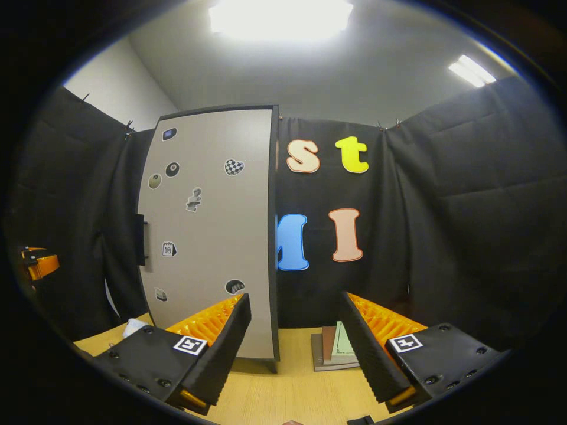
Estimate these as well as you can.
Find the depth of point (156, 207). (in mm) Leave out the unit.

388

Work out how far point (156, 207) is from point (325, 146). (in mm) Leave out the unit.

914

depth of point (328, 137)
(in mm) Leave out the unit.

1001

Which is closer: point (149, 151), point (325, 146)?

point (149, 151)

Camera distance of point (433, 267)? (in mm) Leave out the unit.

597

